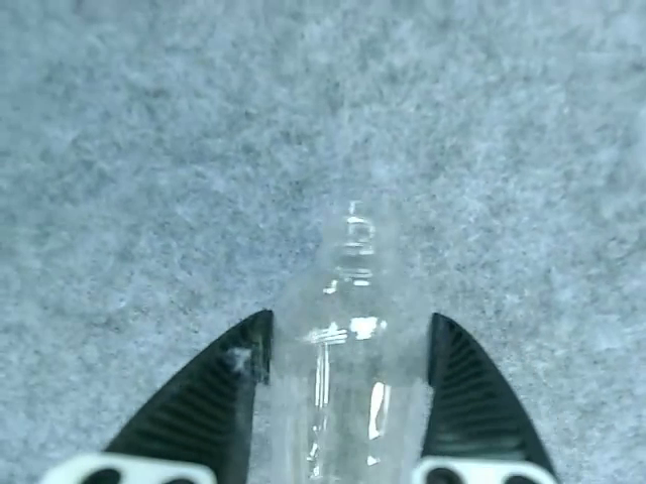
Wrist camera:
How far away does point [565, 62] sit from the point where this was shot (cm)? Return JSON. -> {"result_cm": 11.0}
Is point [318, 196] nearer to the point the photo was taken from than point [529, 397]? Return JSON. -> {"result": true}
what is distance of point [558, 127] to the camera
Use cm. Return JSON. -> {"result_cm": 11.6}
Where along the depth axis is point [497, 359], counting from the camera (cm)? Return JSON. -> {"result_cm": 14.5}
Distance of point [272, 96] from the lens (cm)? Return JSON. -> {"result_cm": 11.5}
Distance of point [125, 61] from the lens (cm)? Return JSON. -> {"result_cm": 11.3}
For the log: distance between point [565, 62] and point [497, 359] (cm)? Return JSON. -> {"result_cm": 8.8}
Length of the straight line joining point [125, 61] and point [558, 127] (cm)? Return JSON. -> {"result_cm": 11.0}
